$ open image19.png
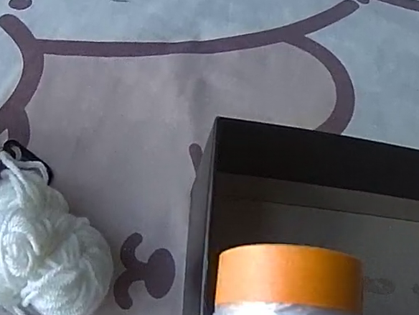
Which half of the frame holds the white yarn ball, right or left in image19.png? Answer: Left.
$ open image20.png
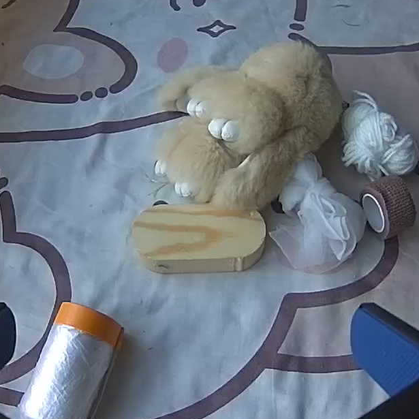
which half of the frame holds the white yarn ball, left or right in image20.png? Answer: Right.
